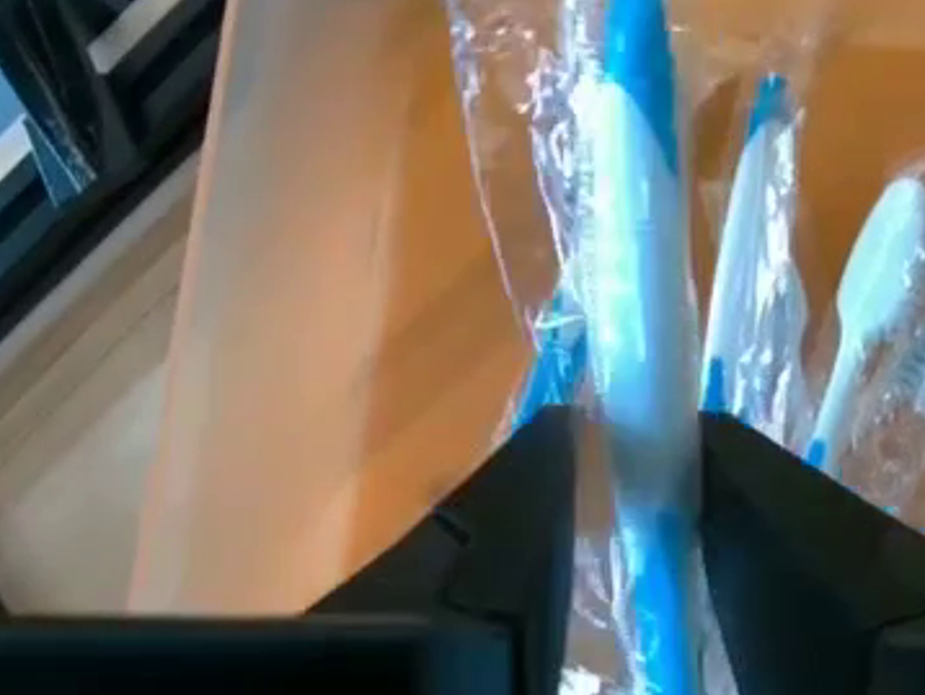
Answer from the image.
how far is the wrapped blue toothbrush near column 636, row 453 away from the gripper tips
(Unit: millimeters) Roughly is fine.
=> Approximately 14 mm
